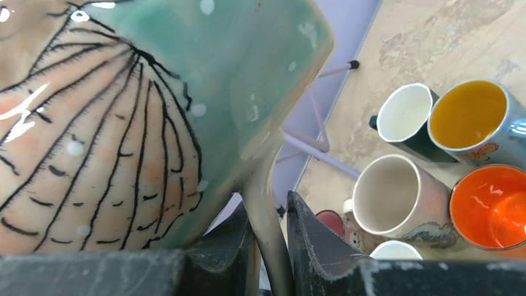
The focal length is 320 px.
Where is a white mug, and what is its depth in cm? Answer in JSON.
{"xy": [400, 195], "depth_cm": 39.5}
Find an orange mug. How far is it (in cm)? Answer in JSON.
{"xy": [513, 219], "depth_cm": 36.1}
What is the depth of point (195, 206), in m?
0.086
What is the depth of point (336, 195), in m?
0.633
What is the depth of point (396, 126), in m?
0.430
